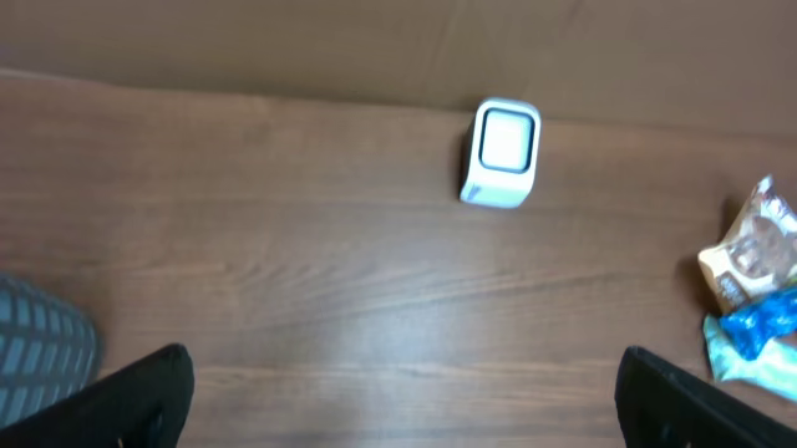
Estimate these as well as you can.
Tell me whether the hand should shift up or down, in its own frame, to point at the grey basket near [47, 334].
down
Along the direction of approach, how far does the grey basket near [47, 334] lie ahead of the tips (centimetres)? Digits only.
18.7
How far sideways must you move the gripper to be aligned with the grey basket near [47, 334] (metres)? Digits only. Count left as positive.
0.294
